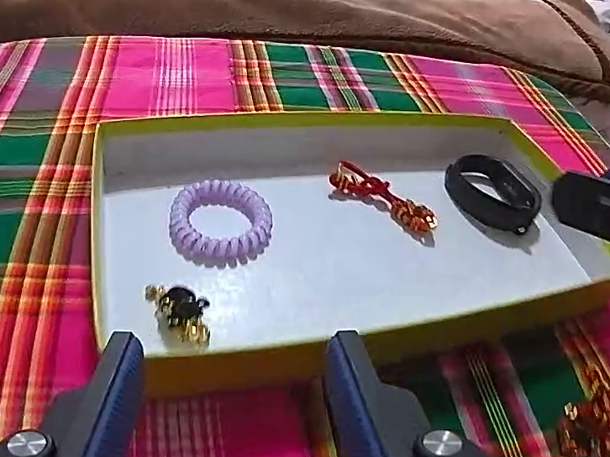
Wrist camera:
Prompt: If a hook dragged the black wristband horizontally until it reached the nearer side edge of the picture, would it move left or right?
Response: Right

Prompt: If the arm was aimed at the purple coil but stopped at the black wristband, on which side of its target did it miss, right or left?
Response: Right

